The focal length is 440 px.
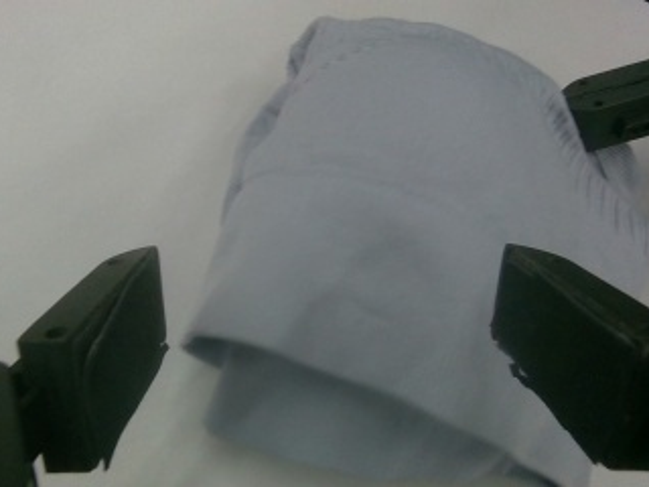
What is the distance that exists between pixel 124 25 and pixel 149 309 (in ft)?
0.748

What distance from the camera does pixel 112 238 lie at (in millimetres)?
182

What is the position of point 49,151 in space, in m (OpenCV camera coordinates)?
(-0.128, -0.043, 0.194)

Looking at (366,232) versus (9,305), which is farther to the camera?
(9,305)

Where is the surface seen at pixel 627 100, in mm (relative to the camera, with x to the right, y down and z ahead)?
(113, -53, 174)

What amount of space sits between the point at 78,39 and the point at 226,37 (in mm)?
83

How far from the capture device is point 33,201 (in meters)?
0.181

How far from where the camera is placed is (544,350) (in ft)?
0.268

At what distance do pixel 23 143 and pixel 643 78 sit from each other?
26.5 cm

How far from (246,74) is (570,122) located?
164 mm

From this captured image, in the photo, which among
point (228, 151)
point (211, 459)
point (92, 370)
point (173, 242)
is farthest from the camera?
point (228, 151)

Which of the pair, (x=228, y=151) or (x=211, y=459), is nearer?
(x=211, y=459)

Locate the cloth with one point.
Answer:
(424, 222)

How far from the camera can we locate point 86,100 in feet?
0.699

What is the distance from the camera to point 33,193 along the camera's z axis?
18.3 centimetres

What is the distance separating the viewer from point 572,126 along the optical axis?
181 millimetres

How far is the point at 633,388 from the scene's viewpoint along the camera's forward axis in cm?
6.5

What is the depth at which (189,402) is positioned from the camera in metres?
0.159
